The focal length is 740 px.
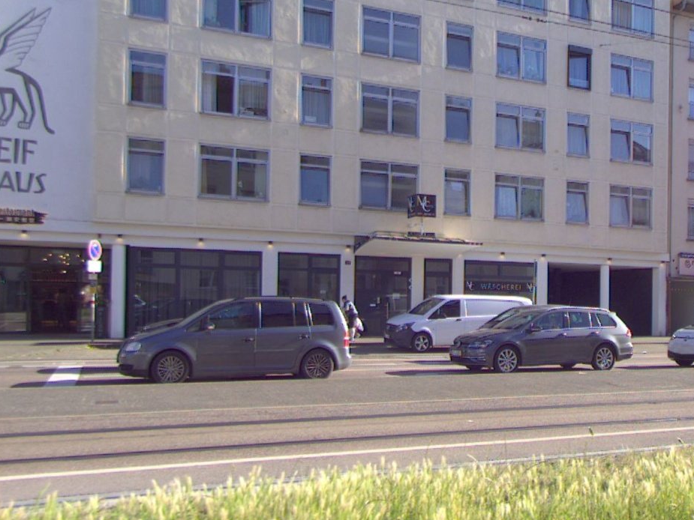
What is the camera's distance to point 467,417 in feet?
29.5

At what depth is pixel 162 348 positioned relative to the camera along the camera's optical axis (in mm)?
13757

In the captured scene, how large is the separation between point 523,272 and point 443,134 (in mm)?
6531

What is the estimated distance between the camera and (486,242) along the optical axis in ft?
97.7

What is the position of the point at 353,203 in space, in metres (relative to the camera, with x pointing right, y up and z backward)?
(0.29, 2.02, -27.86)

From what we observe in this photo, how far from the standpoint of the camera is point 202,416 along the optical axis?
31.1 ft

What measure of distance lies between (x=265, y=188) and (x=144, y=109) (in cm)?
457

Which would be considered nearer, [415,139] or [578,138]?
[415,139]

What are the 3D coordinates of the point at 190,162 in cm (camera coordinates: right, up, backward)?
(-516, 315, -2625)

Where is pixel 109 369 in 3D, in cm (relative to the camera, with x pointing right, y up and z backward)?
(-490, -223, -1645)

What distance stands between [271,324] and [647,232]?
23156 mm

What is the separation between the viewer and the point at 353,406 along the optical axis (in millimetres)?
10079

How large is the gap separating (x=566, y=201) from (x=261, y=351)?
20772mm

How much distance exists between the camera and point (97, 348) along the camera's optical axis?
22.5 metres

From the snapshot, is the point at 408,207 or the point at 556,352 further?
the point at 408,207

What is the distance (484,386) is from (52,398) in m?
6.31

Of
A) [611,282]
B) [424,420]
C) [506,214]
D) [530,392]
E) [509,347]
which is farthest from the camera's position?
[611,282]

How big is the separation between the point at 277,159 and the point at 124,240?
576cm

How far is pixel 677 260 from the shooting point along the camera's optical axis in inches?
1290

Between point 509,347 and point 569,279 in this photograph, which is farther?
point 569,279

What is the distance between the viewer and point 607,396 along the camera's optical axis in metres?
10.9

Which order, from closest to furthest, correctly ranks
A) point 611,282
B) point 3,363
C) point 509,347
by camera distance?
1. point 509,347
2. point 3,363
3. point 611,282

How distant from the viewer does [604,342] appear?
16.9 m
